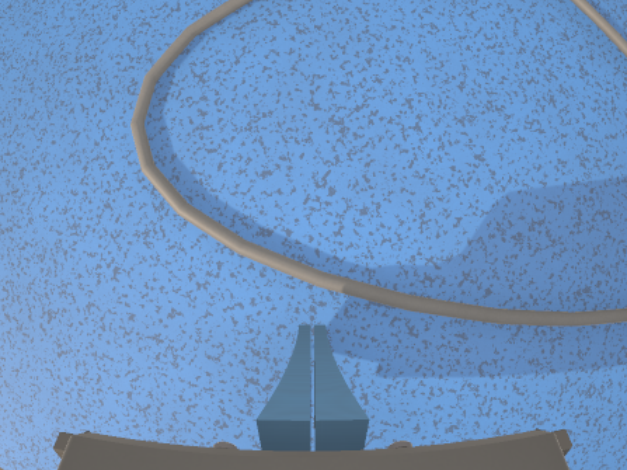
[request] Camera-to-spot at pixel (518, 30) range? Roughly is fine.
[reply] approx. 0.13 meters
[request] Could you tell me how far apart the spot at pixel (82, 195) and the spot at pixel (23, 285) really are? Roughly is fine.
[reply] approx. 0.04 meters
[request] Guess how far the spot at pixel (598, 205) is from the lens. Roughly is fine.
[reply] approx. 0.12 meters
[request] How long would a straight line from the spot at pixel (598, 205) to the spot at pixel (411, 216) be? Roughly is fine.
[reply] approx. 0.07 meters
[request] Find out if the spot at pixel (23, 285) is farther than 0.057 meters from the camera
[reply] yes
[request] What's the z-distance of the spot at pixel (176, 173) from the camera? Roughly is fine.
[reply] approx. 0.13 meters
